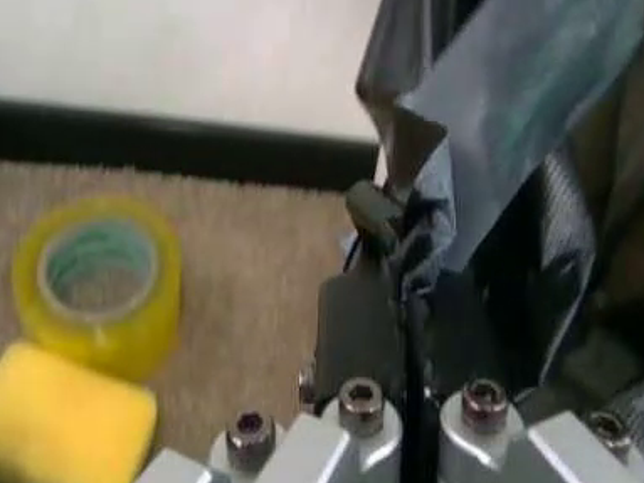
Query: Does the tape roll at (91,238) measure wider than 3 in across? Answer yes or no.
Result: yes
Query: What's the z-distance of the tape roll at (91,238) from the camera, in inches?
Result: Close to 17.6 in.
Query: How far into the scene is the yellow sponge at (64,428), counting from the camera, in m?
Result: Approximately 0.356 m.
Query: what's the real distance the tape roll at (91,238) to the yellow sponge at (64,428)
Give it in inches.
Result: The distance is about 5.3 in.
